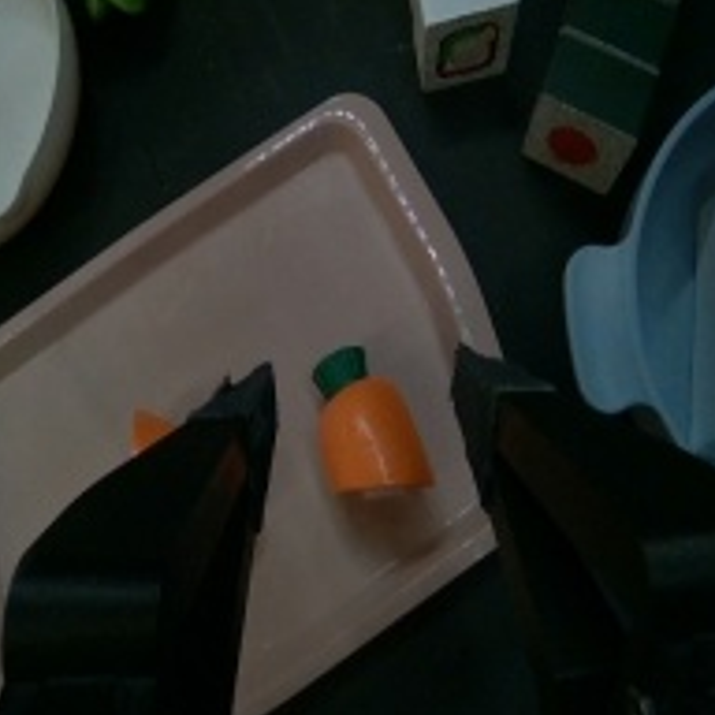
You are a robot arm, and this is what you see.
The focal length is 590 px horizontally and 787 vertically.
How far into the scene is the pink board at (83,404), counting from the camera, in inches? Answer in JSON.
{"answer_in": 9.4}
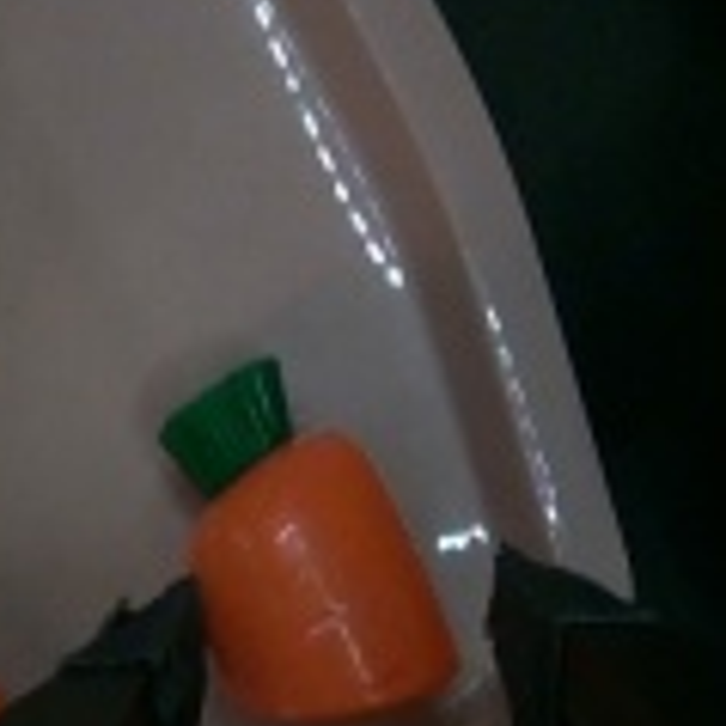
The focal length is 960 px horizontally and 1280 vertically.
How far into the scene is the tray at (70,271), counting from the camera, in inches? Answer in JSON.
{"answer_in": 6.4}
